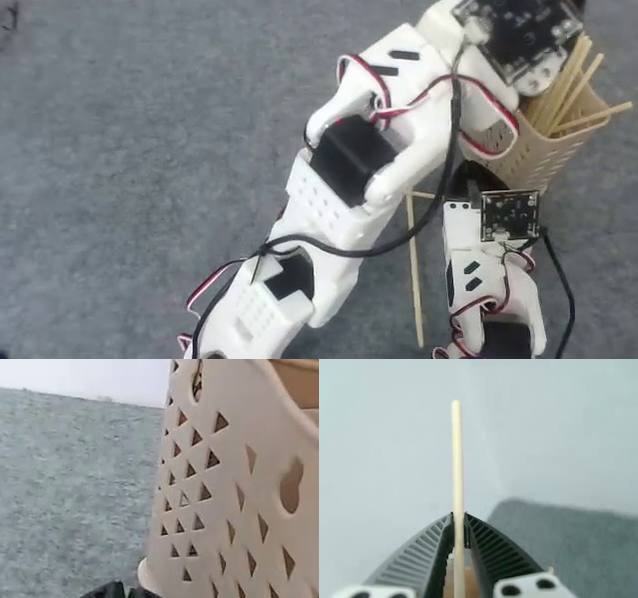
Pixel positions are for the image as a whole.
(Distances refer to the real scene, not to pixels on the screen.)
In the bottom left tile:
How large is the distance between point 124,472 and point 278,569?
22.5 cm

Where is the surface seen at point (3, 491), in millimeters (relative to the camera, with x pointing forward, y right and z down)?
(335, -104, 9)

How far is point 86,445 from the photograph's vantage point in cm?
39.5

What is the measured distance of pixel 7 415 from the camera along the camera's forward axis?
16.47 inches

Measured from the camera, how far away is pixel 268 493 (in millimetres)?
157

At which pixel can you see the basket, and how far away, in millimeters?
(277, 567), 159 millimeters

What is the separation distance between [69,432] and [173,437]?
0.215 m

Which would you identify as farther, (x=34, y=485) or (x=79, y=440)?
(x=79, y=440)

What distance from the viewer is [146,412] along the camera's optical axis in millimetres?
454

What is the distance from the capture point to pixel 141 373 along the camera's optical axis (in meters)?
0.458

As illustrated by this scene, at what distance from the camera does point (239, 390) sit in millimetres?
160

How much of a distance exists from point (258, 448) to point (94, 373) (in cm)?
32.4

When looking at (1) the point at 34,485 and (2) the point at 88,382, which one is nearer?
(1) the point at 34,485

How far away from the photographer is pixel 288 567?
15.6 cm

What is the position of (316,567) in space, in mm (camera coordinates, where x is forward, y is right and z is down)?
(142, 45, 26)

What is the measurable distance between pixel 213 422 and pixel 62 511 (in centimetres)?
17.4

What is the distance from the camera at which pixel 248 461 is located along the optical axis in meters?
0.164
